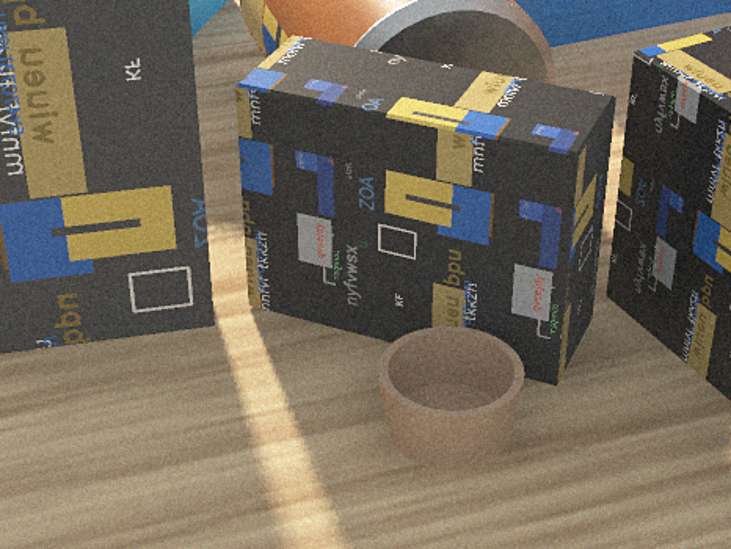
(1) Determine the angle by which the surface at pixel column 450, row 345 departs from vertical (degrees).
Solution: 6 deg
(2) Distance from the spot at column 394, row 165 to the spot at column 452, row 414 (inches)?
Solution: 2.6 inches
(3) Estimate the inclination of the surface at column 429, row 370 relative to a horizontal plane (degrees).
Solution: 81 deg
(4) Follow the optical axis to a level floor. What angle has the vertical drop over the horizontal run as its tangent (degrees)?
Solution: 34 deg
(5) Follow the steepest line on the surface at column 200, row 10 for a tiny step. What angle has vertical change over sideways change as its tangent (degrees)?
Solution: 90 deg
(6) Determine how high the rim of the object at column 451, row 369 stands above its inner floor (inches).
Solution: 0.6 inches
